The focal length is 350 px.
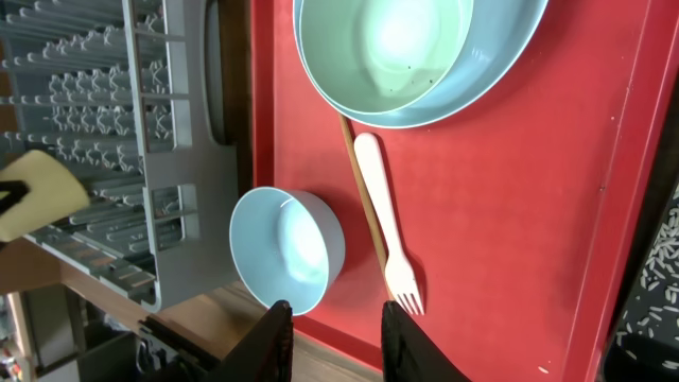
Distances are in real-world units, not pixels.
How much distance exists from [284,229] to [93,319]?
8.490 feet

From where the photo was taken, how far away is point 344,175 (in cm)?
30.7

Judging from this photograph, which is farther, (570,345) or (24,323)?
(24,323)

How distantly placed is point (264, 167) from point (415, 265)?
0.575ft

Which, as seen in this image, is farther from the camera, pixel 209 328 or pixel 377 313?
pixel 209 328

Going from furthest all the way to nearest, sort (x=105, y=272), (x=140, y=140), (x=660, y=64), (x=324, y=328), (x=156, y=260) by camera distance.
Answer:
(x=105, y=272)
(x=324, y=328)
(x=156, y=260)
(x=140, y=140)
(x=660, y=64)

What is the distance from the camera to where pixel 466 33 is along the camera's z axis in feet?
0.667

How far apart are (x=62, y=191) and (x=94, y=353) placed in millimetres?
2480

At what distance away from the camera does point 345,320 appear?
338 mm

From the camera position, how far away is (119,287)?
0.393 m

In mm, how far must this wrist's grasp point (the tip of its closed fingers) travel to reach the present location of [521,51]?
189

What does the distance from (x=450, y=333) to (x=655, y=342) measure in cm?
12.5

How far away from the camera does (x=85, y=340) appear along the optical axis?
221.4cm

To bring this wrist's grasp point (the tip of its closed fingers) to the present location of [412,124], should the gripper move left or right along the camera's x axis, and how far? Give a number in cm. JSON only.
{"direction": "right", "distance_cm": 5.4}

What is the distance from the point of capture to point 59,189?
1.211 ft

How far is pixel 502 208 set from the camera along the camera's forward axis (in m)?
0.239

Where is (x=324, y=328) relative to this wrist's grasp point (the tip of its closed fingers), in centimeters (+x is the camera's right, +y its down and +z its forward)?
(-1.2, 10.7, 25.7)

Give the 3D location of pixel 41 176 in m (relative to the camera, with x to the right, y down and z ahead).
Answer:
(-0.312, -0.014, 0.361)

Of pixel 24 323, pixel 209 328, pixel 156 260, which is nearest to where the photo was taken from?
pixel 156 260

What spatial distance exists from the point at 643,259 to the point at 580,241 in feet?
0.102

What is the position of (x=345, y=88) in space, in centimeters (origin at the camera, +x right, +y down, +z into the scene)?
(0.7, -7.6, 25.8)

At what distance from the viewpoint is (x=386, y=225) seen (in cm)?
28.6

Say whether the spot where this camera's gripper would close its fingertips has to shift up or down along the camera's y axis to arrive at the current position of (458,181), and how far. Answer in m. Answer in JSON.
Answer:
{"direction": "up", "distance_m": 0.041}

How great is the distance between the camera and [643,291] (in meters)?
0.204

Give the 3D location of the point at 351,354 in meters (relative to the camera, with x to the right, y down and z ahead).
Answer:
(0.015, 0.157, 0.325)

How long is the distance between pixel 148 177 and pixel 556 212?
0.328 m

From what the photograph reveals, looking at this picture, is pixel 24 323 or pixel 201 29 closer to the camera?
pixel 201 29
